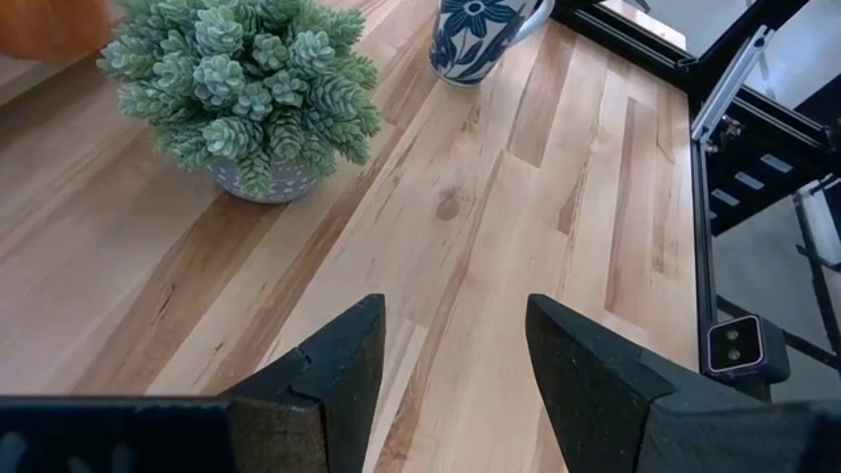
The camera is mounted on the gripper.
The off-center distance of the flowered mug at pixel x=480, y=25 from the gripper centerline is 0.041 m right.
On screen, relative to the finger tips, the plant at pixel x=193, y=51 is higher.
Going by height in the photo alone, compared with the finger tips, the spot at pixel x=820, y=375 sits lower.
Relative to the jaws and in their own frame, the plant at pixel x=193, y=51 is 0.127 m left, 0.072 m up and 0.138 m forward.
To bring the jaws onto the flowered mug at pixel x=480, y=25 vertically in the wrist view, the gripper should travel 0.108 m up.
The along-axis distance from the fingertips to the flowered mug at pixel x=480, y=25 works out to 0.335 m.
